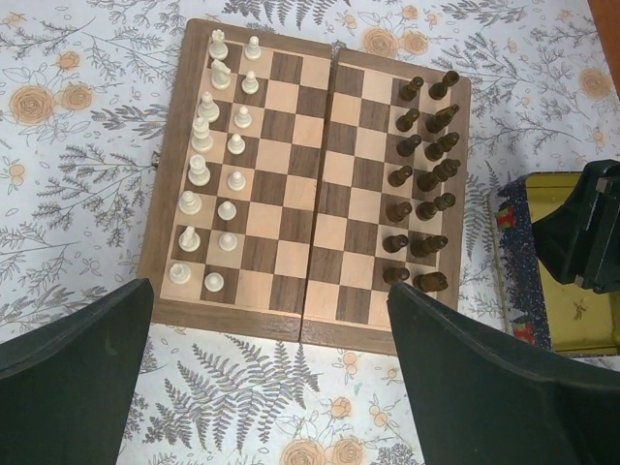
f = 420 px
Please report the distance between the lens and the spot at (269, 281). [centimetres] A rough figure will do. around 36 centimetres
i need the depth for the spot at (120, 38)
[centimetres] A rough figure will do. around 40 centimetres
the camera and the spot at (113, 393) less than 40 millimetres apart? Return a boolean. false
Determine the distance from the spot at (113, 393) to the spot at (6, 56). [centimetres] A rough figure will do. around 41 centimetres
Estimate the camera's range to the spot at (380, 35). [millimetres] around 464 millimetres
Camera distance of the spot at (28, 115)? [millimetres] around 368 millimetres
